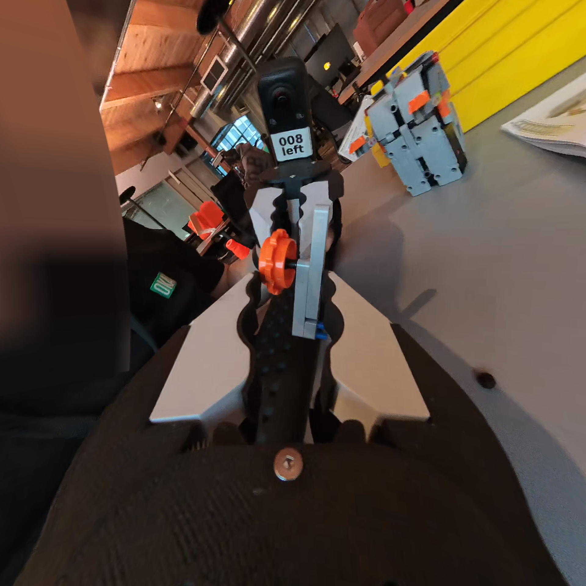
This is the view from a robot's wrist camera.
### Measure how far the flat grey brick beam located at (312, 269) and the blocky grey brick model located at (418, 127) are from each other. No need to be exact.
22 cm

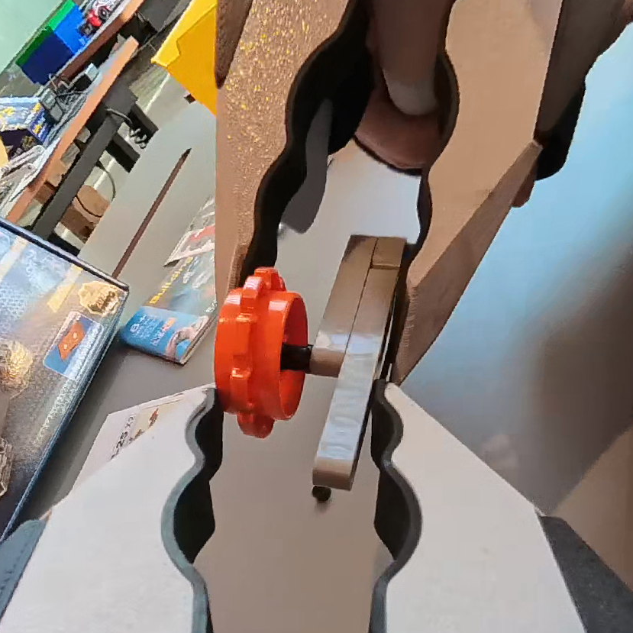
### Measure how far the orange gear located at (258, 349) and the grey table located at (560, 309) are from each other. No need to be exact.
15 cm

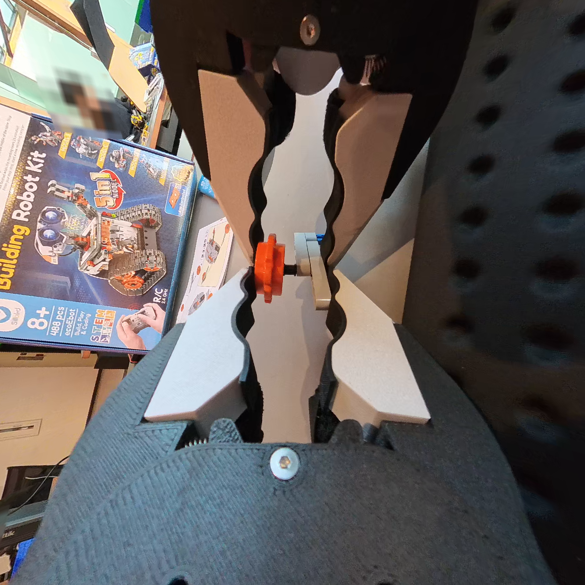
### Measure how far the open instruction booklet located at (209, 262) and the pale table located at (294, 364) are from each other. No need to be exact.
22 cm

